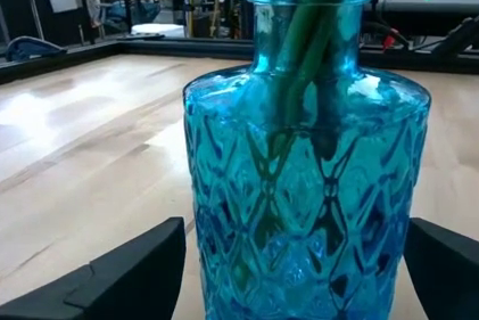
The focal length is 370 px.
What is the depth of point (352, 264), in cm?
8.7
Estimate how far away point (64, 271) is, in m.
0.154
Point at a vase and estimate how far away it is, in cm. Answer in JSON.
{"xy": [306, 123], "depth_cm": 7.5}
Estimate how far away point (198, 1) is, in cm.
104.5
